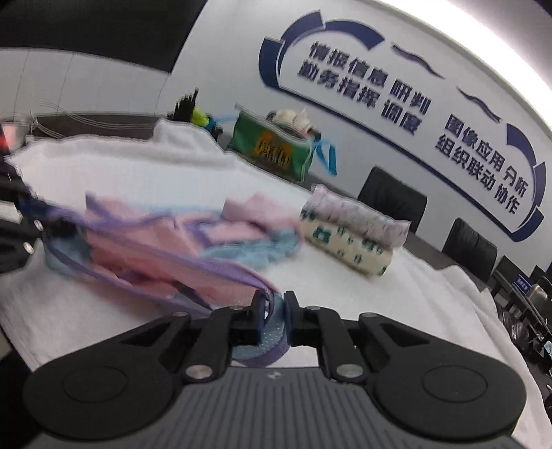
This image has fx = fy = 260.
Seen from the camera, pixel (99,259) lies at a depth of 15 centimeters.
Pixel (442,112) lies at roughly 202 centimeters from the camera.
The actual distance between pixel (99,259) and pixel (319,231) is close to 32 centimeters.
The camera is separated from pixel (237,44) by 238 centimeters.
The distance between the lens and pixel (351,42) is 206 centimeters.
